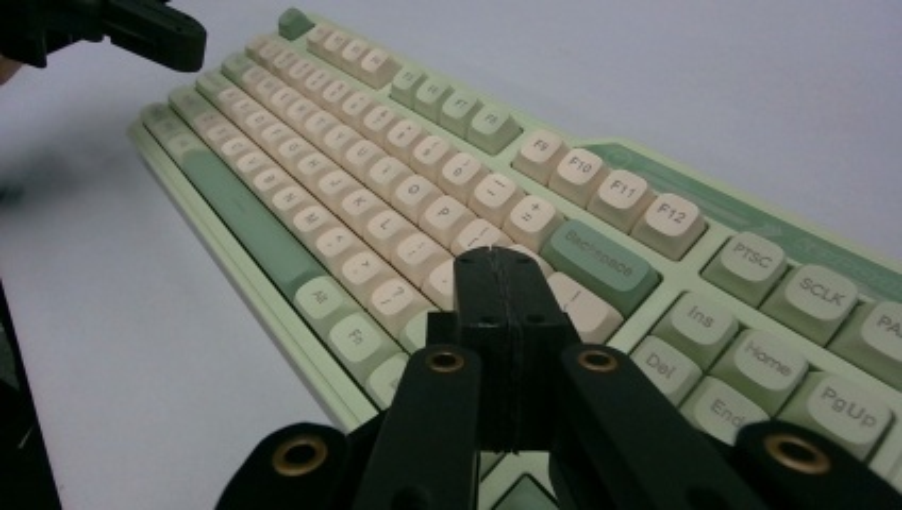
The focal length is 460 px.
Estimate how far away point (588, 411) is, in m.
0.061
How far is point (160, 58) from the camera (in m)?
0.229
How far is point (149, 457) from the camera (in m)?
0.171
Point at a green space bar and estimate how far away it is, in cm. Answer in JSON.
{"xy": [277, 249], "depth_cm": 18.7}
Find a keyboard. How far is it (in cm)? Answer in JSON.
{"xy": [343, 166], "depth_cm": 21.4}
